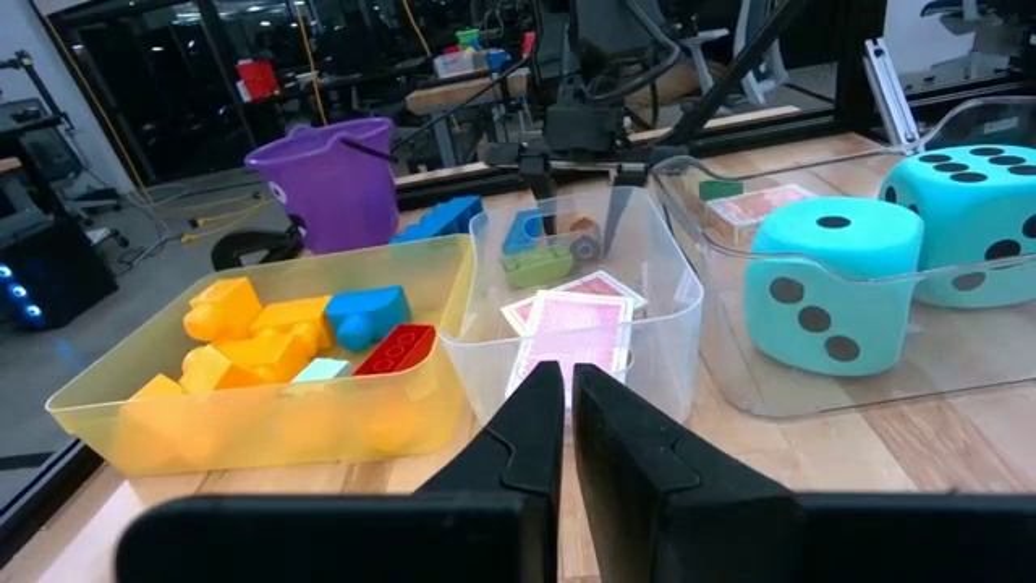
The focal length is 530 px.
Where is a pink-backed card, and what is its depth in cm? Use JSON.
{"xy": [567, 310], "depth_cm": 34.7}
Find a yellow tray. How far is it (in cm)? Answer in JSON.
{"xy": [365, 418], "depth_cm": 30.2}
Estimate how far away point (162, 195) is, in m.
4.59
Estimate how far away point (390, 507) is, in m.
0.04
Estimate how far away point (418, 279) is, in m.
0.46
